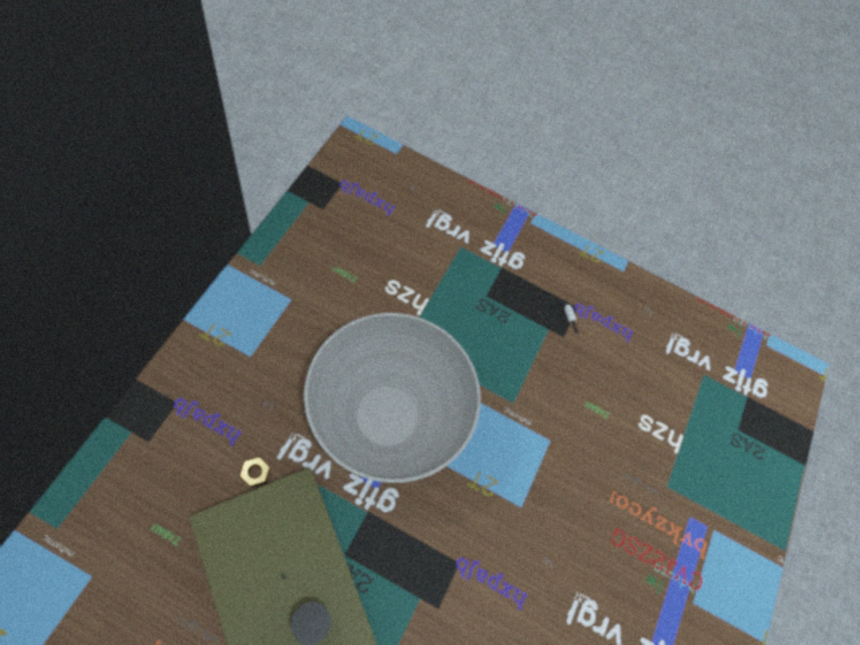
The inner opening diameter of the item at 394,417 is 17.6 centimeters.
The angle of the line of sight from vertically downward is 26°.
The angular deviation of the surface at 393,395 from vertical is 89°.
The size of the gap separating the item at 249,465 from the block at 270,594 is 0.6 centimeters.
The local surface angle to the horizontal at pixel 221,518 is 0°.
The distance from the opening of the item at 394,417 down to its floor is 8.6 centimeters.
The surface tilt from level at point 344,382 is 51°.
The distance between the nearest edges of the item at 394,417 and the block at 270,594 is 4.0 centimeters.
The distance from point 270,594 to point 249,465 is 13.2 centimeters.
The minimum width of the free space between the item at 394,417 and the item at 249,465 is 7.6 centimeters.
